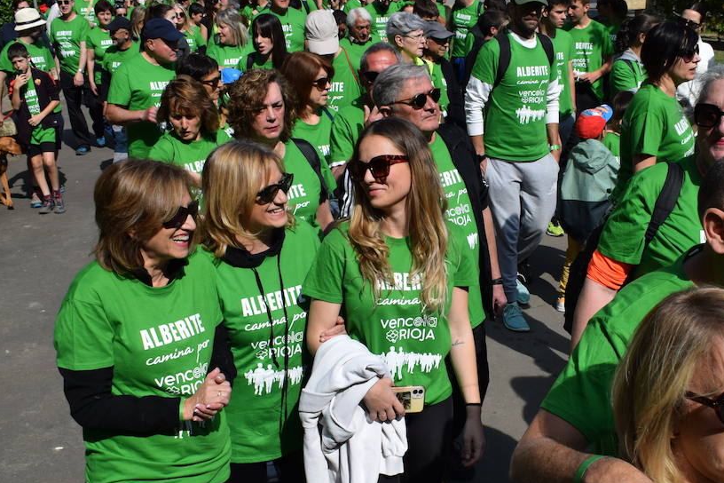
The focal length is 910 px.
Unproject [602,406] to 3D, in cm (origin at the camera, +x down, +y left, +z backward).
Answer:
(37, -55, -202)

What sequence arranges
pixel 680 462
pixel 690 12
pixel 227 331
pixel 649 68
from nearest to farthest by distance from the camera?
1. pixel 680 462
2. pixel 227 331
3. pixel 649 68
4. pixel 690 12

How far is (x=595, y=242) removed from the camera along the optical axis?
3.28 metres

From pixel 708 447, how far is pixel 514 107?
520 centimetres

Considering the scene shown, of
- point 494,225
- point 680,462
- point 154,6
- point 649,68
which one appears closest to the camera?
point 680,462

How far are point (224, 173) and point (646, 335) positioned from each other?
1965 millimetres

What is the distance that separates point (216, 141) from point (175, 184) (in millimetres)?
2511

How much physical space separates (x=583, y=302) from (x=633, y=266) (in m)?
0.21

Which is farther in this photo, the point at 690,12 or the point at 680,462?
the point at 690,12

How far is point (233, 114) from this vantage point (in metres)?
4.60

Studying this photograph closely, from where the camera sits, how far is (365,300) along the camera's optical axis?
3.24m

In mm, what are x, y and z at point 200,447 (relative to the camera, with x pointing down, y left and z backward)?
(675, 528, -2996)

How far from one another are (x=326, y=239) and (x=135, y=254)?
688 mm

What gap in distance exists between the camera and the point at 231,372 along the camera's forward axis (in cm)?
326

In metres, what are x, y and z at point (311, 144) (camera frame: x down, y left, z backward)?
(-0.56, 0.29, -5.32)

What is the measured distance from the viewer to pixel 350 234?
3242 millimetres

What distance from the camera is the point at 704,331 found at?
5.45 feet

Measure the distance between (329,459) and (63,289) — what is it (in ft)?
17.8

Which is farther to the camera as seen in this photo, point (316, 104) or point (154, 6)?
point (154, 6)

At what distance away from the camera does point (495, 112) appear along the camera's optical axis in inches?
265

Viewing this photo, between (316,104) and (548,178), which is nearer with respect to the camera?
(316,104)

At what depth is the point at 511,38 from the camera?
6.72 meters

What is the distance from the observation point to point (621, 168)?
15.8ft
